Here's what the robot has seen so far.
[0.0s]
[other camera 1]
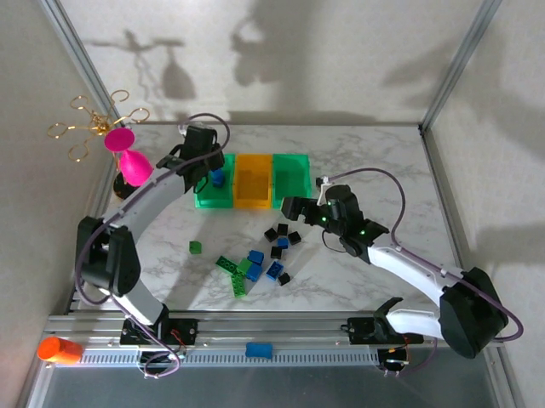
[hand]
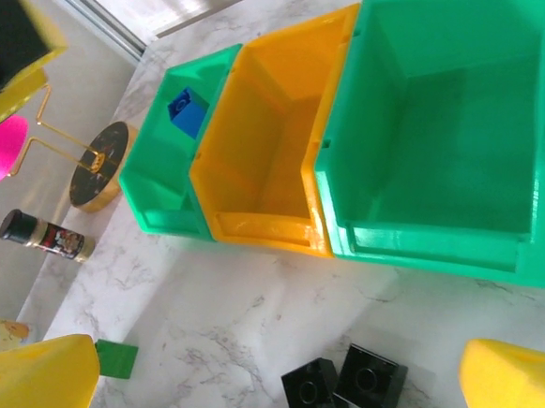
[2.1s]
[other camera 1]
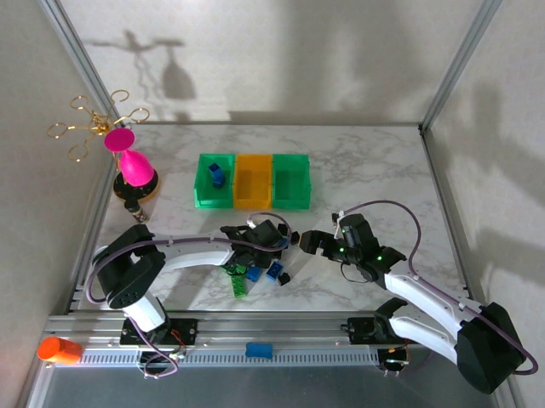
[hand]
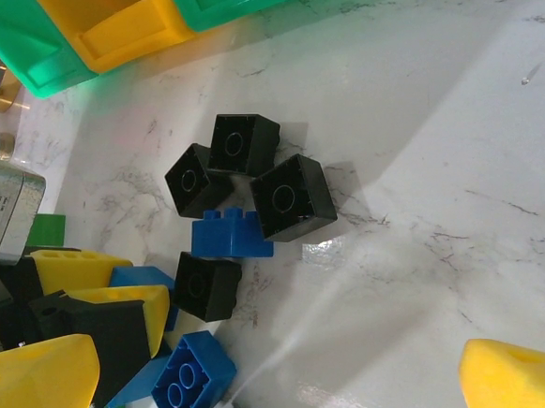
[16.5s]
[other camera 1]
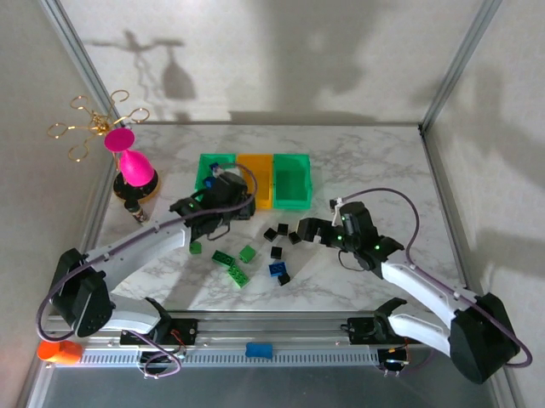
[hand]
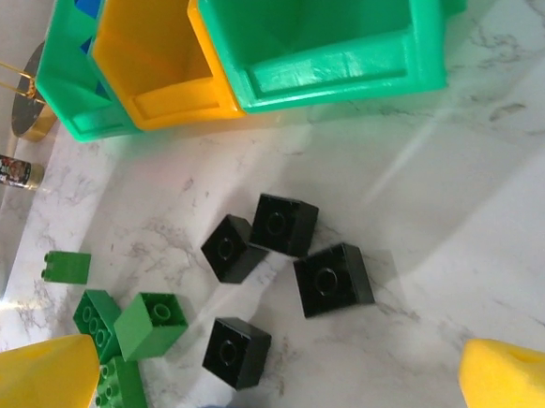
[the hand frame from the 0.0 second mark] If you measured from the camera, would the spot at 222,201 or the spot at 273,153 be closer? The spot at 222,201.
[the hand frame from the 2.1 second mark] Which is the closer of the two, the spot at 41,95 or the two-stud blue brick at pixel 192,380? The two-stud blue brick at pixel 192,380.
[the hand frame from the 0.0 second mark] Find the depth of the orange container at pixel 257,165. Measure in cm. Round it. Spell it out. Thirty-five centimetres.
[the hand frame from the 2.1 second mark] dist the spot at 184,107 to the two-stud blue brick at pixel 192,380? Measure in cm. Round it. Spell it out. Eighteen centimetres.
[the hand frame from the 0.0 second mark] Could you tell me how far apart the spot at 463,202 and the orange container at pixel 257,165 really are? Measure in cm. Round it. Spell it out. Eighteen centimetres.
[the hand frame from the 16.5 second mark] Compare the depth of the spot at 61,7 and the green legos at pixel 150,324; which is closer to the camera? The green legos at pixel 150,324.
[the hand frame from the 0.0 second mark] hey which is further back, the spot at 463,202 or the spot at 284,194 The spot at 284,194.
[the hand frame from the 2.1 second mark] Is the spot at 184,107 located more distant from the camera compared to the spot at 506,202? Yes.
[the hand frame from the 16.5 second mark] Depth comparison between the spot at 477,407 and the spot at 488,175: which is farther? The spot at 488,175.
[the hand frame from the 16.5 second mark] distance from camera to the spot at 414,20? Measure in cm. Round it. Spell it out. Fifteen centimetres.
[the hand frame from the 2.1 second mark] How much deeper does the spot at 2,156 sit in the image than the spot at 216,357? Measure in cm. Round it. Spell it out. Twenty-eight centimetres.
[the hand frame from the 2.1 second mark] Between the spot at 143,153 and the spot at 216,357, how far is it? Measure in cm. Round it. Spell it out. Seventeen centimetres.
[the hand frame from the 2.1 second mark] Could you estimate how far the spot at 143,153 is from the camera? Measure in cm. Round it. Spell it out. Twenty-nine centimetres.
